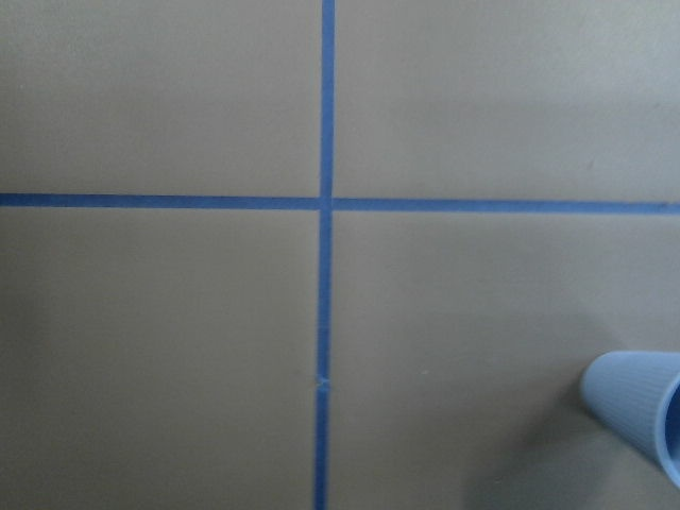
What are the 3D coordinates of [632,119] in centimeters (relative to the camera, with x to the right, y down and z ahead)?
(22.9, -10.8, 38.6)

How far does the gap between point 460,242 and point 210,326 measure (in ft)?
0.65

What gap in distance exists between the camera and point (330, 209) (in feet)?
1.23

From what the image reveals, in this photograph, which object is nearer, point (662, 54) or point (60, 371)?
point (60, 371)

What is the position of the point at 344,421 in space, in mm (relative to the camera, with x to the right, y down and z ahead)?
(3, 122, 369)

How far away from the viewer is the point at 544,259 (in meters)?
0.38

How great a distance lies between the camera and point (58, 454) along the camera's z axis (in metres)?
0.36

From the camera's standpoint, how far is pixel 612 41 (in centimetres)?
38.8

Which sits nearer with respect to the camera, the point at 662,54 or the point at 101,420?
the point at 101,420

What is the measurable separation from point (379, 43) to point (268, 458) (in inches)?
12.84

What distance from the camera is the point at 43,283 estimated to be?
1.201 ft

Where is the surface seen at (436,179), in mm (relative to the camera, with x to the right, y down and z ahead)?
(73, -61, 379)

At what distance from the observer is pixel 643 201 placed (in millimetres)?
384

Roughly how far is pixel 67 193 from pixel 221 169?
116 millimetres

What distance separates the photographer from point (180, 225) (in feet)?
1.22

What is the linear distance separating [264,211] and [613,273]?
0.27 m

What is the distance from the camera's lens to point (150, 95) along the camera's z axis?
375 millimetres

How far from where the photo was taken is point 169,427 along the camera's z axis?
0.36m

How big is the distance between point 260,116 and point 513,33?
20.8 cm

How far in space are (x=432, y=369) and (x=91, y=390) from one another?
0.25 m
